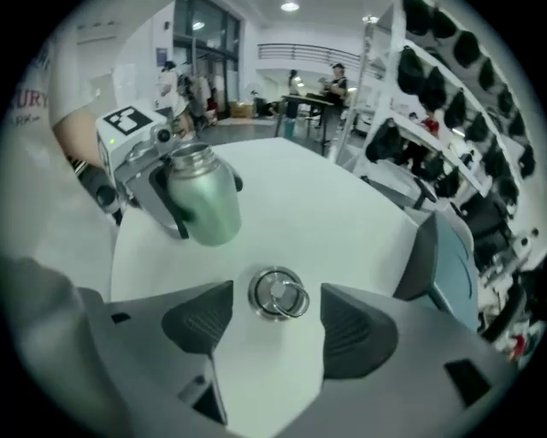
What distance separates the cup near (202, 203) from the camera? ~104 mm
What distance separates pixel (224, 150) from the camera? ~400 mm
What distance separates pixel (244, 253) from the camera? ~165 mm
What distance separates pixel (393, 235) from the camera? ~209 mm
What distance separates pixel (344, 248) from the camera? ~183 mm
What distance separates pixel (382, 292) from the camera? ~137 mm
